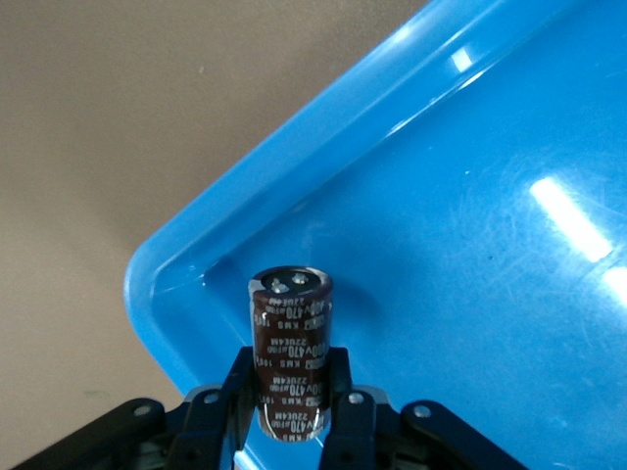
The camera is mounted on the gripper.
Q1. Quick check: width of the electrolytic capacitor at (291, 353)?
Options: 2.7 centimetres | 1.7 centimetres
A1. 2.7 centimetres

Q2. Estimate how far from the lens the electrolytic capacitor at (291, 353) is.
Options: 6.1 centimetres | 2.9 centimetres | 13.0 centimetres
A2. 13.0 centimetres

